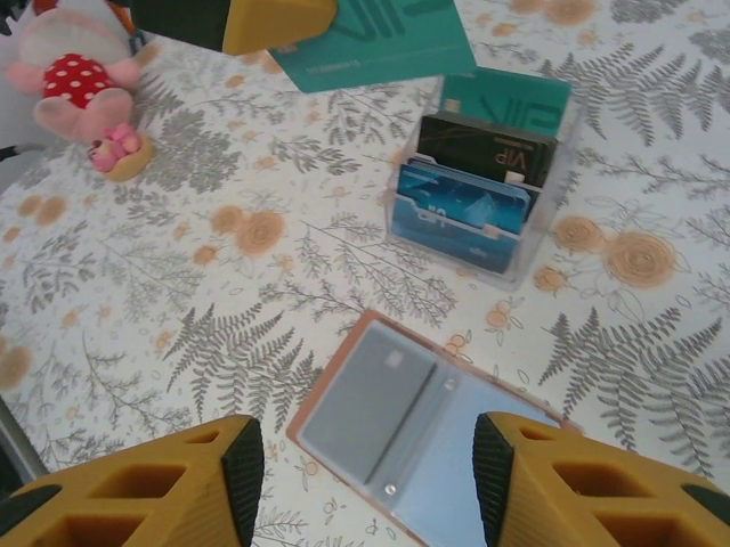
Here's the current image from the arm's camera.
Held up as a printed transparency and seen from its reverse side, which side of the dark VIP card at x=497, y=153 would the teal credit card at x=379, y=40 be on, left or right?
A: left
B: right
Answer: B
Cutting a taut straight cable from the camera to each object, which object, the teal credit card at x=379, y=40 or the dark VIP card at x=497, y=153, gets the longer cable?
A: the teal credit card
B: the dark VIP card
Answer: B
A mislabeled point sits on the teal credit card at x=379, y=40 although it was supposed to mark the dark VIP card at x=497, y=153. Is the mistake an offset to the left or right?
A: right
B: left
Answer: B
